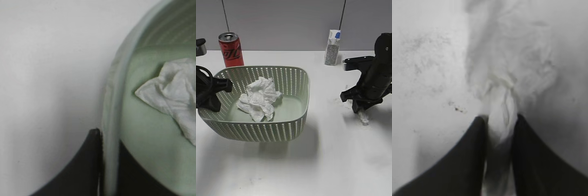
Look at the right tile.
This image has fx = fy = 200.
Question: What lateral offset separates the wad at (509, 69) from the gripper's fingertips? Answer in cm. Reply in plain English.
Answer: For the wad at (509, 69): 0.5 cm to the right.

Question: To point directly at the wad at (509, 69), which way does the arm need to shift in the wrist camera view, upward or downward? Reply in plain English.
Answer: Up, in the camera frame.

